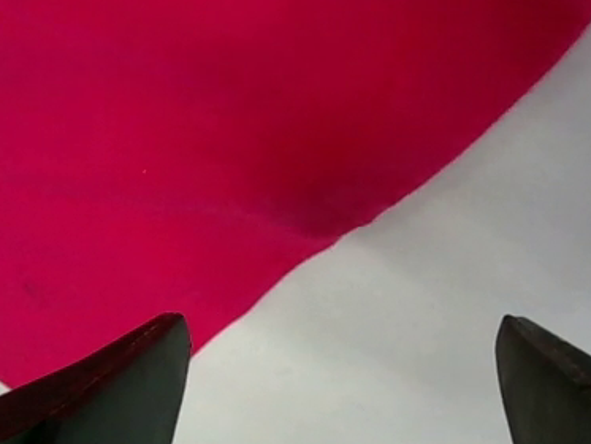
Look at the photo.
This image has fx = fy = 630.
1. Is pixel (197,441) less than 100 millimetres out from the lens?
nope
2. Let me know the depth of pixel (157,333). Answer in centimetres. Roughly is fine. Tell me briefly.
From the viewpoint of this photo, pixel (157,333) is 13 centimetres away.
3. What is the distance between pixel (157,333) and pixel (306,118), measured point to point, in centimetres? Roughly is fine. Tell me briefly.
Taking depth into account, pixel (157,333) and pixel (306,118) are 8 centimetres apart.
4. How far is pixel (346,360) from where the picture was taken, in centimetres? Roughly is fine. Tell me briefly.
Pixel (346,360) sits 23 centimetres from the camera.
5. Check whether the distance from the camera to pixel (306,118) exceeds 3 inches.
yep
